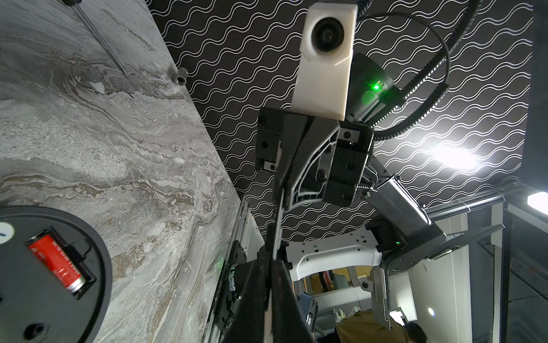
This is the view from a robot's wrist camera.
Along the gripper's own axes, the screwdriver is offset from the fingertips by 11.3in left, 5.5in up and 11.6in forward.
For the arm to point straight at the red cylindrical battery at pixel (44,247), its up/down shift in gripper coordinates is 1.1in down.
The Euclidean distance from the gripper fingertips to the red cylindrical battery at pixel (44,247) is 6.8in.
